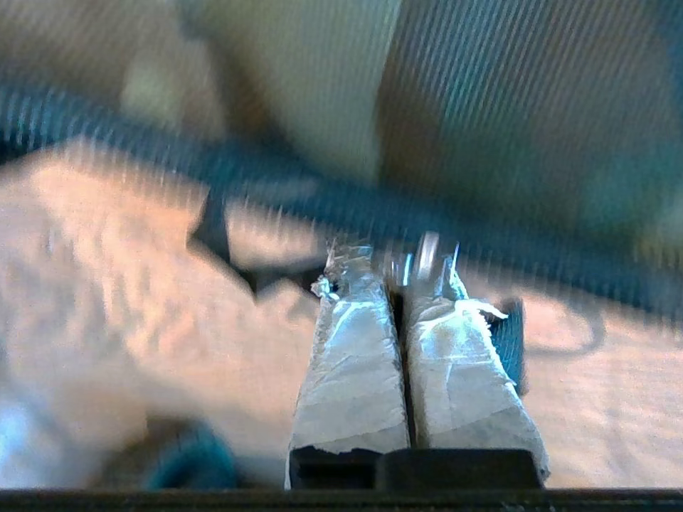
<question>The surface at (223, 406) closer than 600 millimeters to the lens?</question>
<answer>yep</answer>
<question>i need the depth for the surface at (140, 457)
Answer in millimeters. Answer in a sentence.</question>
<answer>The surface at (140, 457) appears at a camera distance of 364 millimeters.</answer>
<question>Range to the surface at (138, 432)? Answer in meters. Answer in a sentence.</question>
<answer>From the lens, the surface at (138, 432) is about 0.440 meters away.</answer>
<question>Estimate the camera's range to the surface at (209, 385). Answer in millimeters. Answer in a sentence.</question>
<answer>From the viewpoint of this photo, the surface at (209, 385) is 377 millimeters away.</answer>
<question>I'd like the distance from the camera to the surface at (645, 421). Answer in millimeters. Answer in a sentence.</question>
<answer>The range from the camera to the surface at (645, 421) is 285 millimeters.</answer>
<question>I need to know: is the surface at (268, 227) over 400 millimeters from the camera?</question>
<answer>nope</answer>
